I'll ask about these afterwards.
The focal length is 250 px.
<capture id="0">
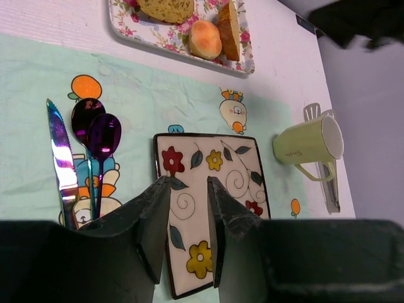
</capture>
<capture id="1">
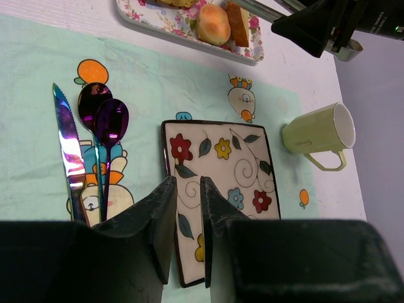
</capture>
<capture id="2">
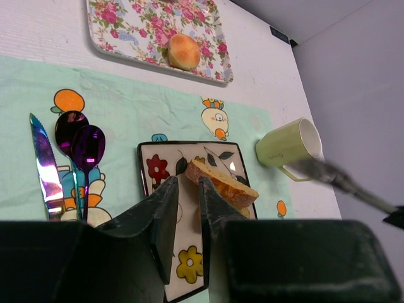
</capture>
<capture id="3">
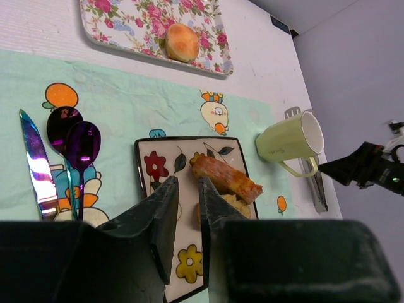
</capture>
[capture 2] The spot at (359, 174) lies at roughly 0.734 m from the camera.
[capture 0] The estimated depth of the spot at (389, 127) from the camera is 0.686 m.
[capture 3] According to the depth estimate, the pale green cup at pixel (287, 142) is 0.453 m from the camera.
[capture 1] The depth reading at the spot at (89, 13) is 0.305 m.
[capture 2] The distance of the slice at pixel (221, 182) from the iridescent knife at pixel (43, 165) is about 0.217 m.
